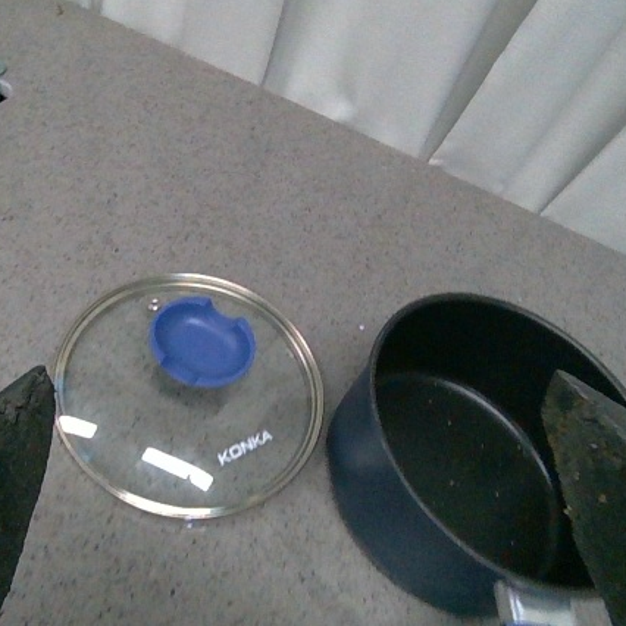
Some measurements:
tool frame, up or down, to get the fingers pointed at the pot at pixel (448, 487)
down

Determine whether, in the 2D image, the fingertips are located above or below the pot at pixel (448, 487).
above

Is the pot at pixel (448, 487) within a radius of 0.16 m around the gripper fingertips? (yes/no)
no

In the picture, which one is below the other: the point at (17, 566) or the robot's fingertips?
the point at (17, 566)

